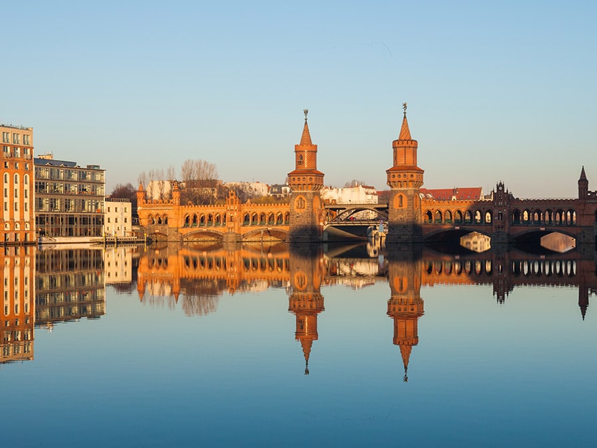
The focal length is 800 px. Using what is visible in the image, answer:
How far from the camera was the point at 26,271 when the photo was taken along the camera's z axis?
172ft

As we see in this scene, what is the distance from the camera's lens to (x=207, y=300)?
1470 inches

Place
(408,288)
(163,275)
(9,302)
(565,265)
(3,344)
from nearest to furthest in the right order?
1. (3,344)
2. (9,302)
3. (408,288)
4. (163,275)
5. (565,265)

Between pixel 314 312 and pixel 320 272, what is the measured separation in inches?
1008

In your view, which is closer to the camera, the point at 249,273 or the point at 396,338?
the point at 396,338

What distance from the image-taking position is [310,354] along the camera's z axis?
22.1m

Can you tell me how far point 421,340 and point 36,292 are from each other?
21.7 m

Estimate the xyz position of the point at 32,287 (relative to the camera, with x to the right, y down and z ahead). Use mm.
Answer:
(-13708, 3287, 40912)

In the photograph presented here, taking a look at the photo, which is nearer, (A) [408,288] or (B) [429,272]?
(A) [408,288]

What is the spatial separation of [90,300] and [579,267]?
40055 mm

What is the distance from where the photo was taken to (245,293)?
136ft

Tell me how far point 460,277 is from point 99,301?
81.1ft

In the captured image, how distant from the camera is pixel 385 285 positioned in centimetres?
4600

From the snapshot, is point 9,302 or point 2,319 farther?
point 9,302

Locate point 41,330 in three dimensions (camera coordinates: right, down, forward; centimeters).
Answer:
(-855, 355, 2637)

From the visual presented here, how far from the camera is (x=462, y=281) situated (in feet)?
158

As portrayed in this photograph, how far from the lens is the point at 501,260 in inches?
2962

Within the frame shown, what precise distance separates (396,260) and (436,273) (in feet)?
64.3

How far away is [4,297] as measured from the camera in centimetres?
3558

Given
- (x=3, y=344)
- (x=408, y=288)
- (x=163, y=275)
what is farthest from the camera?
(x=163, y=275)

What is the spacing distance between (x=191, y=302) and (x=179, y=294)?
447 cm

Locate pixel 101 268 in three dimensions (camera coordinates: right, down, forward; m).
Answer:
(-14.82, 3.34, 59.73)

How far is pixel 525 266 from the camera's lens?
212ft
